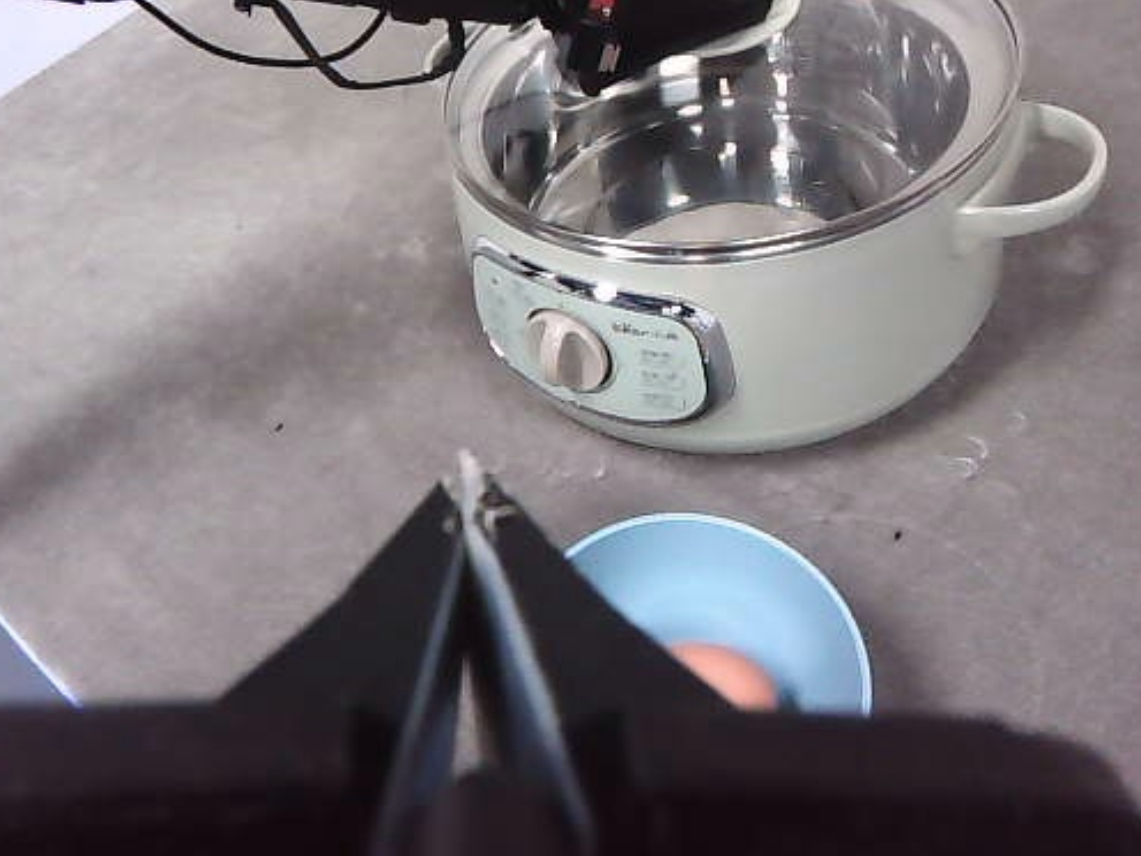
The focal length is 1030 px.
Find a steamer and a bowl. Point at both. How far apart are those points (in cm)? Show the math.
Steamer: at (751, 332), depth ≈ 38.9 cm
Bowl: at (636, 569), depth ≈ 40.1 cm
Gap across the image ≈ 10.1 cm
Depth gap = 40.1 - 38.9 = 1.2 cm
Distance = √(gap across the image² + depth gap²) = √(10.1² + 1.2²) = 10.2 cm
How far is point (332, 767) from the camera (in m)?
0.054
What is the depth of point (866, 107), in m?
0.502
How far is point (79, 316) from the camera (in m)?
0.643
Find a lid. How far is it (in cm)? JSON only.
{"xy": [845, 33], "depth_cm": 49.1}
